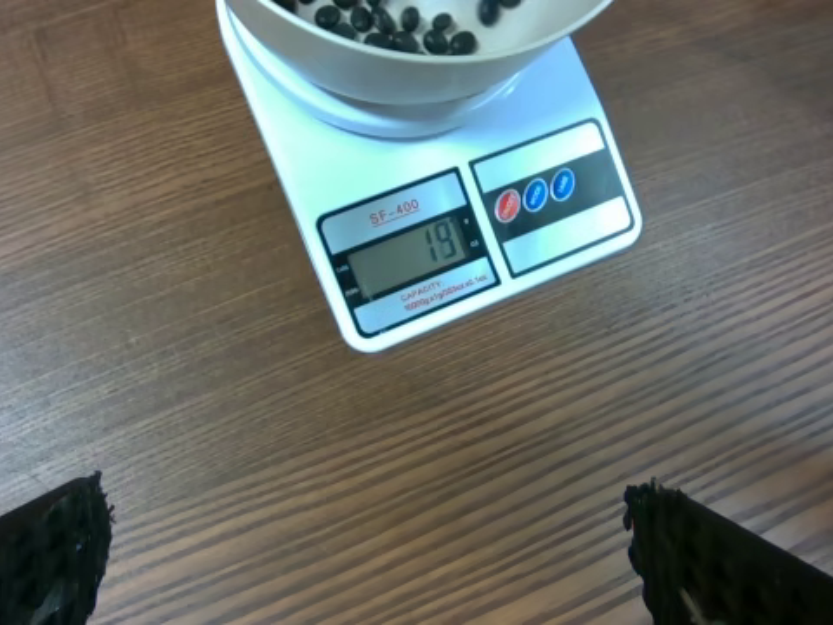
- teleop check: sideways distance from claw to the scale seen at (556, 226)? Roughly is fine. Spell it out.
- right three inches
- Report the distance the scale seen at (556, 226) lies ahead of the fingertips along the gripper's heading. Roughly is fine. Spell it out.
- seven inches
